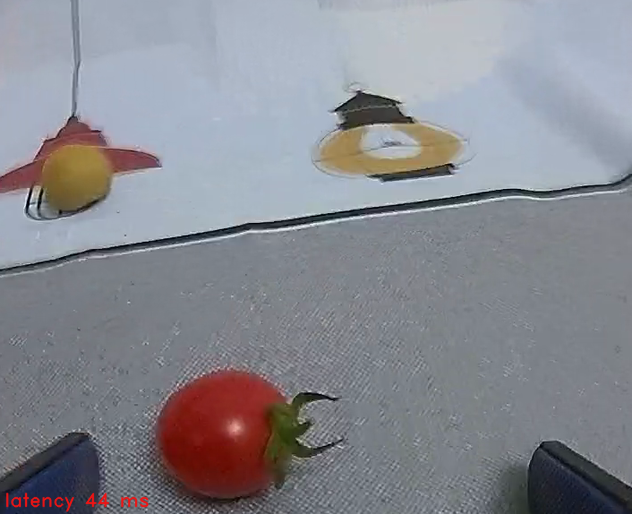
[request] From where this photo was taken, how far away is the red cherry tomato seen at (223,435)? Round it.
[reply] 6 inches
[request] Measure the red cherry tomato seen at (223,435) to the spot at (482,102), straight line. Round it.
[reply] 9 inches
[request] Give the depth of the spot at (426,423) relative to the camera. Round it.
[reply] 6 inches
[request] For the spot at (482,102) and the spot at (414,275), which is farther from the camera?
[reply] The spot at (482,102)
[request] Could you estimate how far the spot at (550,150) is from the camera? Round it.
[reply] 10 inches
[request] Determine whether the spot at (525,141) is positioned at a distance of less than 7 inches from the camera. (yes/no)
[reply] No
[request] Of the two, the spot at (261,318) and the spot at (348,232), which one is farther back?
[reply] The spot at (348,232)
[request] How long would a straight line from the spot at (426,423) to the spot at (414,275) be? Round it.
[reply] 2 inches
